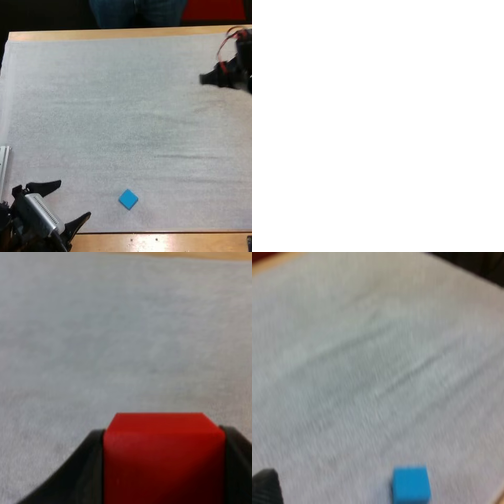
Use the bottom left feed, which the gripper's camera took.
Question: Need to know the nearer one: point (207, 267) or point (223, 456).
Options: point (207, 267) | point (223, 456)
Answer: point (223, 456)

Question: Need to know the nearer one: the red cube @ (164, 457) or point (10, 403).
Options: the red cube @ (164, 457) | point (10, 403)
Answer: the red cube @ (164, 457)

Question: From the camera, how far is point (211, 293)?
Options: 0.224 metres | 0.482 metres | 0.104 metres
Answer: 0.482 metres

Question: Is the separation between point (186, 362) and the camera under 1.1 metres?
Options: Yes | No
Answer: Yes

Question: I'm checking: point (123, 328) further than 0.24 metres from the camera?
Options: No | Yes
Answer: Yes

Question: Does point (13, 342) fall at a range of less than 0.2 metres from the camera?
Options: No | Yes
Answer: No

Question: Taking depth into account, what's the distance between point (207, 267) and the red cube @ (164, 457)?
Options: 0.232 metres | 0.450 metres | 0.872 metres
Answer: 0.450 metres

